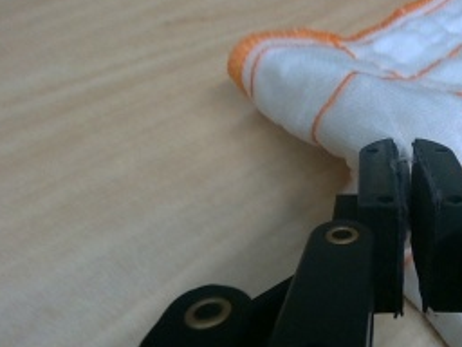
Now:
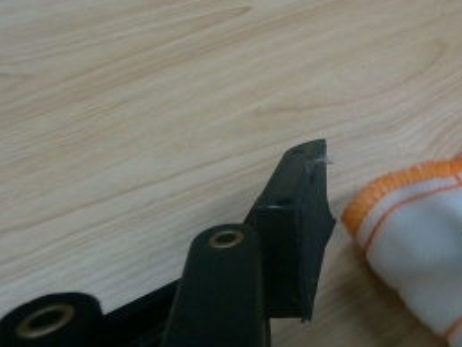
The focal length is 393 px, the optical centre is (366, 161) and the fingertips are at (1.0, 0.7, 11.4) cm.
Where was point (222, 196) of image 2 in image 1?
[136, 92]
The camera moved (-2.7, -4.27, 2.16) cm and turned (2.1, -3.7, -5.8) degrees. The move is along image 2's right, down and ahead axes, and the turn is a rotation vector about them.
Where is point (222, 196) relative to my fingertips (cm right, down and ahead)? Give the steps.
Same point in image 1: (136, 92)
Lens distortion: small
With the camera's turn undone = (136, 92) rotated by (-2.1, 3.7, 5.8) degrees = (177, 88)
Disparity in y = 88 - 196 = -108 px
Pixels from centre = 88 - 161 = -73 px
Depth = (focal length * move down - pixels from centre * move ahead) / disparity = (393 * (-4.27) - (-73) * 2.16) / (-108) = (-1678.11 - (-157.68)) / (-108) = -1520.43 / (-108) = 14.1 cm
Right of the camera = (x - centre x) * depth / focal length = (222 - 366) * 14.1 / 393 = -5.2 cm
Down from the camera = (y - centre y) * depth / focal length = (196 - 161) * 14.1 / 393 = 1.3 cm
Offset = (right, down, depth) - fingertips = (-5.2, 1.3, 14.1) - (1.0, 0.7, 11.4) = (-6.2, 0.6, 2.7) cm
Is that point where the fingertips would close? no
